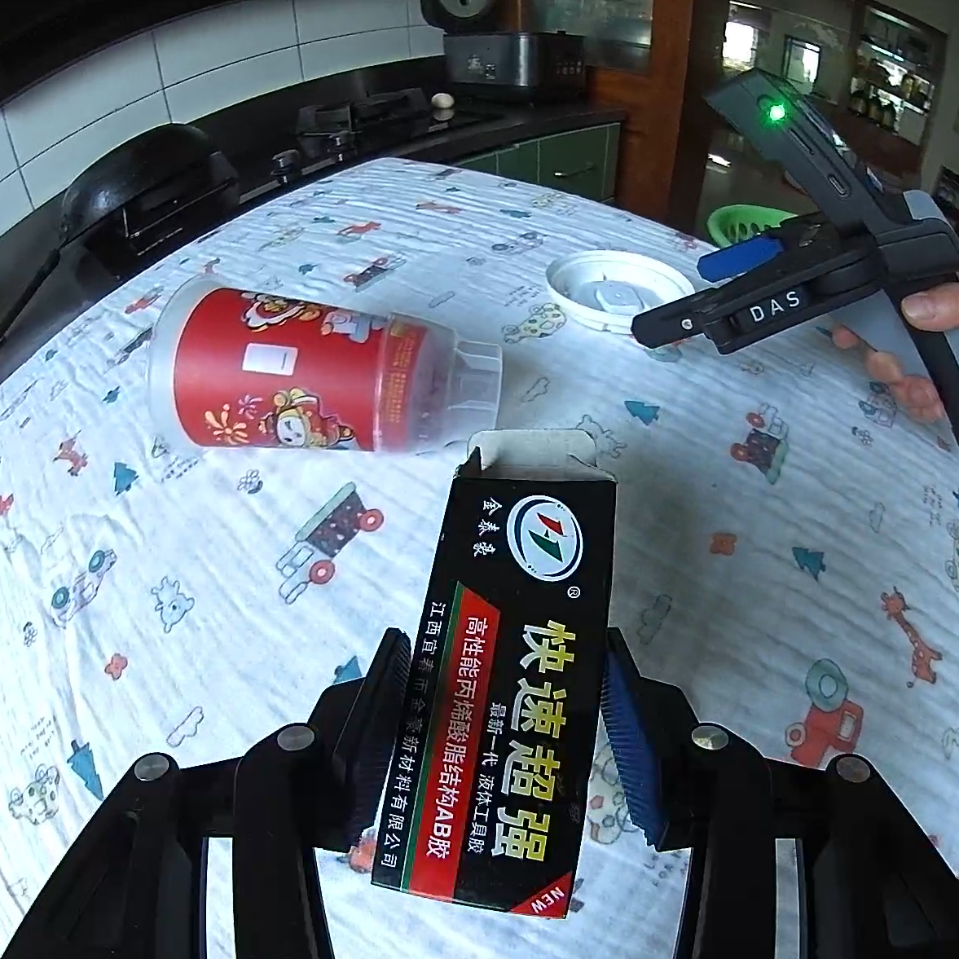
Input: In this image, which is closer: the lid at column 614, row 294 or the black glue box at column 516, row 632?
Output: black glue box
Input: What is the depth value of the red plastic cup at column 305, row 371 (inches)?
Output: 7.1
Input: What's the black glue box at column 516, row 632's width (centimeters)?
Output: 4.0
